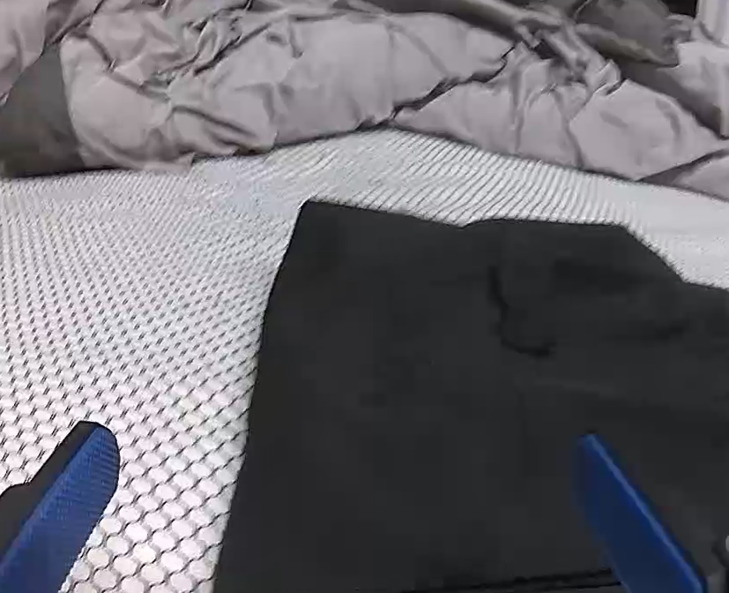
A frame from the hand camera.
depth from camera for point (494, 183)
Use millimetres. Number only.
658
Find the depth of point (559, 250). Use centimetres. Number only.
42.3
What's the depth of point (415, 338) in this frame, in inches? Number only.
12.5
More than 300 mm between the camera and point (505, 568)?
No.
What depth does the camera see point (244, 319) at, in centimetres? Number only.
37.4
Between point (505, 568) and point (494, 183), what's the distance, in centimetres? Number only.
53.3
